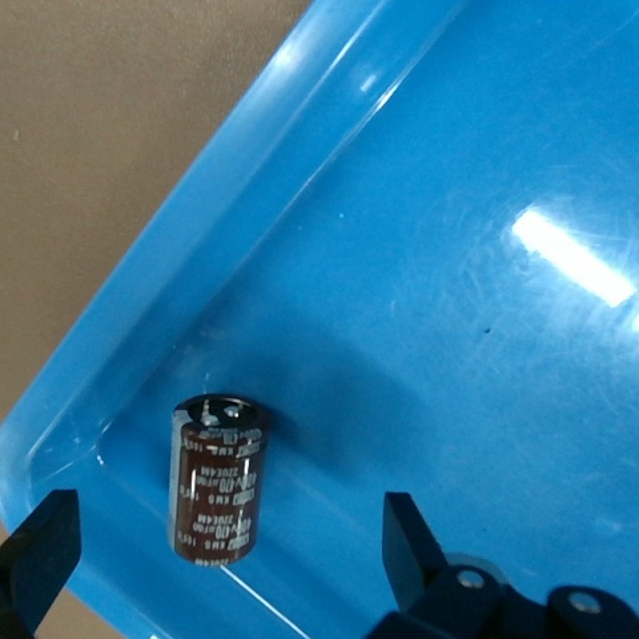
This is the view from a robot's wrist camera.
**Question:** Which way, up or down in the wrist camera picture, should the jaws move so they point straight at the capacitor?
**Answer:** Up.

